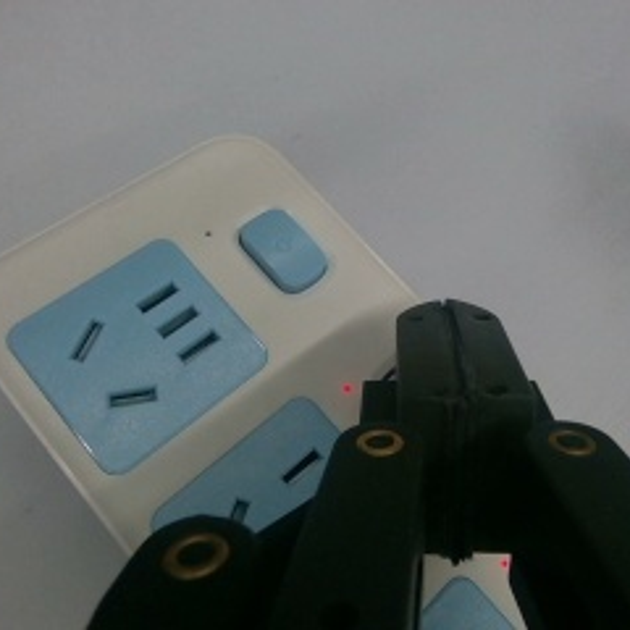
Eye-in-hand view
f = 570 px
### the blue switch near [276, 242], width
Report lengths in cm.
1.2 centimeters.

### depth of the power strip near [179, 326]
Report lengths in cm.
10.6 centimeters.

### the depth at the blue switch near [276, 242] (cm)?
11.6 centimeters.

